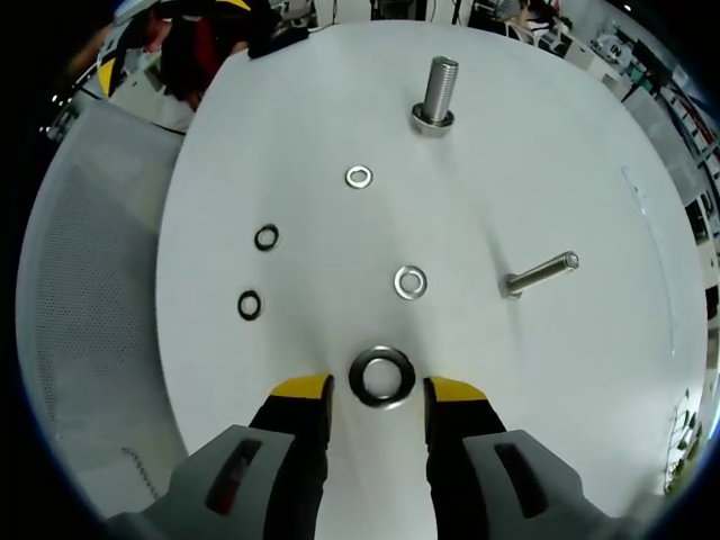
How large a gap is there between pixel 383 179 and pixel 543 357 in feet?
0.534

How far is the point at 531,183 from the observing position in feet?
0.496

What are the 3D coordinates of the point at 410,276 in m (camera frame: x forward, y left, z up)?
(0.136, -0.024, 0.000)

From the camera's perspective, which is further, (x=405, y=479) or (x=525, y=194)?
(x=525, y=194)

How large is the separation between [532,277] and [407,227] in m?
0.080

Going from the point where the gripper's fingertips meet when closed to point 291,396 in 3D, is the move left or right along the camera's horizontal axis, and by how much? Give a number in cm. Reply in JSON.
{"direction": "left", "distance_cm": 3.4}

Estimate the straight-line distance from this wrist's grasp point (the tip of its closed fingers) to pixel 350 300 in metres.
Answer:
0.051

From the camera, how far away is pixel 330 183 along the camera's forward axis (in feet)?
0.503

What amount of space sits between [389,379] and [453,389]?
0.043 meters

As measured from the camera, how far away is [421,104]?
0.154 meters

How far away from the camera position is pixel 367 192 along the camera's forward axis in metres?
0.150

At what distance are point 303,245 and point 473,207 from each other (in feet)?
0.375

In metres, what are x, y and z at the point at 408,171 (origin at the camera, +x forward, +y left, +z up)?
(0.154, -0.029, 0.073)

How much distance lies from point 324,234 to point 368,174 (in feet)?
0.172

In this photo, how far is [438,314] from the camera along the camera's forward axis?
13.0 centimetres

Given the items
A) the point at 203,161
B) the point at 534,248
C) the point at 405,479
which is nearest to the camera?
the point at 405,479

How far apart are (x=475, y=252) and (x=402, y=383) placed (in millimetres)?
89

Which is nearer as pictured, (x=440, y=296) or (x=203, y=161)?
(x=440, y=296)

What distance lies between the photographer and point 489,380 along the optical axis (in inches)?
4.69

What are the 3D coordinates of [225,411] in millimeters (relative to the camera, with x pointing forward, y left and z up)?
(118, 93, -88)

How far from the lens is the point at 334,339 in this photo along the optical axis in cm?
12.9

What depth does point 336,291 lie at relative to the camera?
0.443ft

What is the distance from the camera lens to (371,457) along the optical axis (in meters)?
0.110

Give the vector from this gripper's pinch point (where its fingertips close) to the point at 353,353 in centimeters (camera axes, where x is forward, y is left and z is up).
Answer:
(0.1, 1.2, 1.9)

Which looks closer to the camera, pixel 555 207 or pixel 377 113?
pixel 555 207

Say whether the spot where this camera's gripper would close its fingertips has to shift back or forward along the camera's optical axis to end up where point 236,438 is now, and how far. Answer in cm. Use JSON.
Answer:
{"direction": "back", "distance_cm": 7.3}

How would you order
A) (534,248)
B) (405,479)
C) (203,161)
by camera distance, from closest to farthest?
(405,479), (534,248), (203,161)
